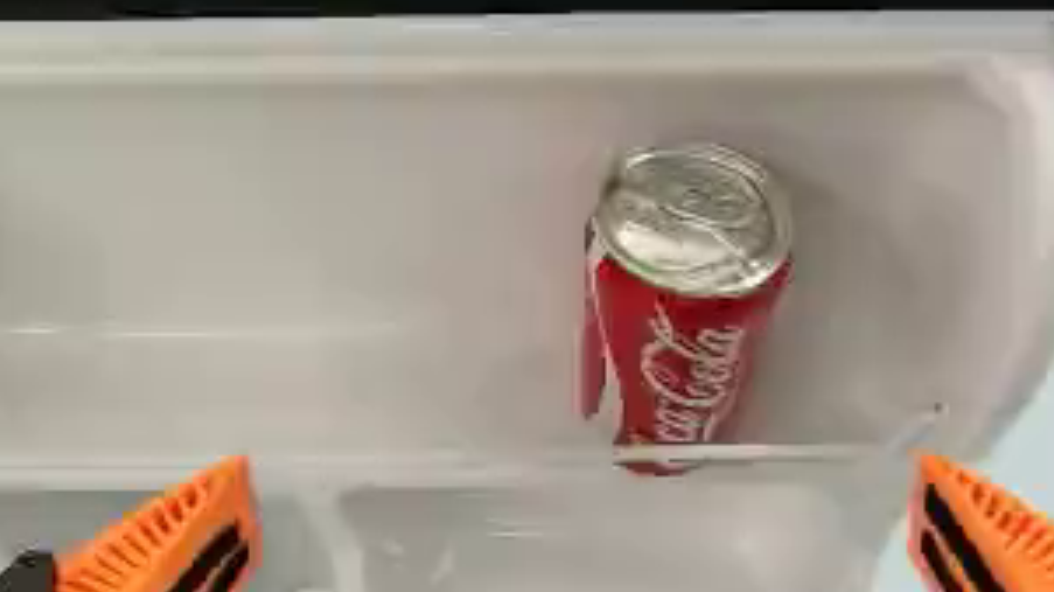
For this photo, is the door bin or the red can closer to the camera?
Answer: the red can
need width of the red can
Measure in mm.
Answer: 50 millimetres
What is the longest measurement of the red can, in mm?
Answer: 89 millimetres
